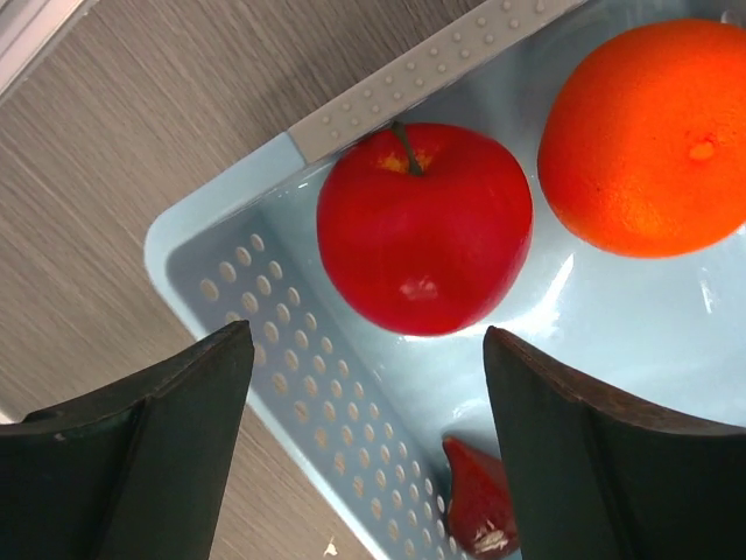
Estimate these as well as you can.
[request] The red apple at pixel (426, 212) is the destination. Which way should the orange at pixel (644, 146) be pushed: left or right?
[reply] left
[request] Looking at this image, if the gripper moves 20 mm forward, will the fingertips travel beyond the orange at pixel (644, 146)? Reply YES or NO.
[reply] NO
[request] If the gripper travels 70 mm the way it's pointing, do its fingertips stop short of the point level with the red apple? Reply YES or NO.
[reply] NO
